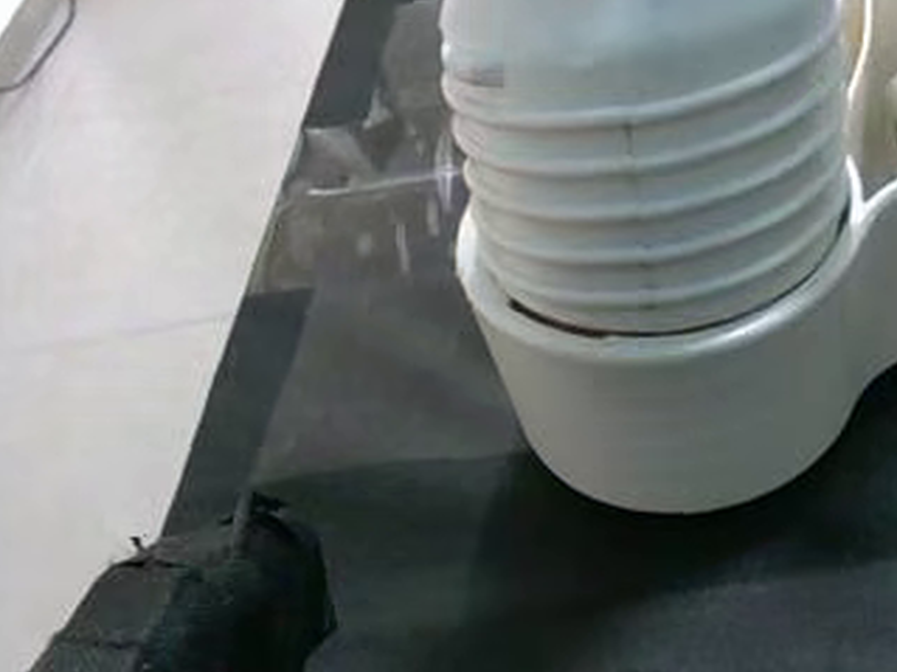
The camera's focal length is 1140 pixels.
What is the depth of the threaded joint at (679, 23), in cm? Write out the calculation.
Physical size: about 5.8 cm
Edges: (443, 35), (839, 16)
Size in the image = sqrt((839 - 443)^2 + (35 - 16)^2) = 396 px
Depth = focal length * physical size / size in the image = 1140 * 5.8 / 396 = 16.7 cm
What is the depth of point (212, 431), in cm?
28.4
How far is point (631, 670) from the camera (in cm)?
21.0
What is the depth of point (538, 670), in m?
0.21
